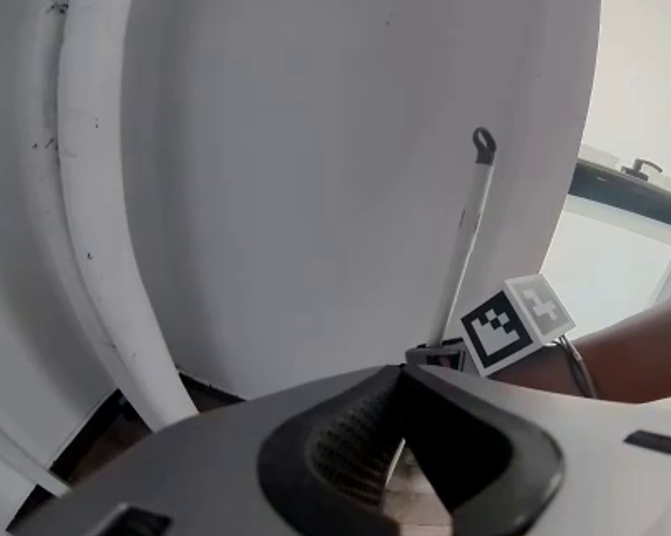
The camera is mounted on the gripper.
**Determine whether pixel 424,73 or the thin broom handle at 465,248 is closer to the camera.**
Pixel 424,73.

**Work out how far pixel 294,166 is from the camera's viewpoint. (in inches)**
15.4 in.

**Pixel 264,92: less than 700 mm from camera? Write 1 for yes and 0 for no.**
1

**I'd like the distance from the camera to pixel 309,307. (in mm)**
520 mm.

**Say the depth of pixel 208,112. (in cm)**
39.4 cm.

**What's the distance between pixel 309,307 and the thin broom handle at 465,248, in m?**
0.323 m.

